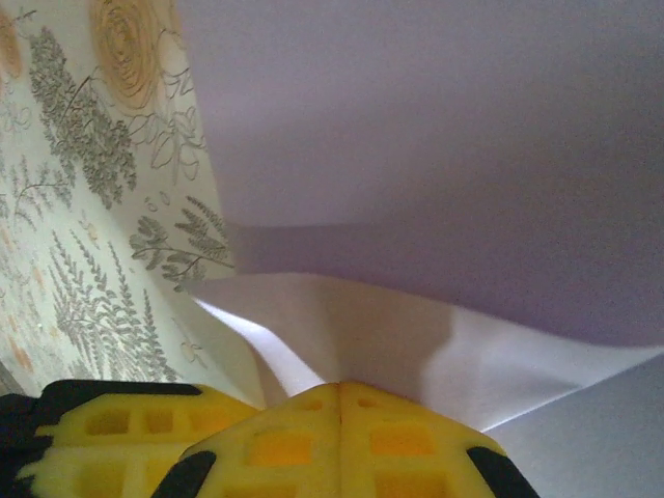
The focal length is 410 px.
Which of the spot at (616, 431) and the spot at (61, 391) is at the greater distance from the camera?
the spot at (61, 391)

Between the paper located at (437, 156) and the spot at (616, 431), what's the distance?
approximately 2.0 inches

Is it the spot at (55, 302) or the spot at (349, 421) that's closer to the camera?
the spot at (349, 421)

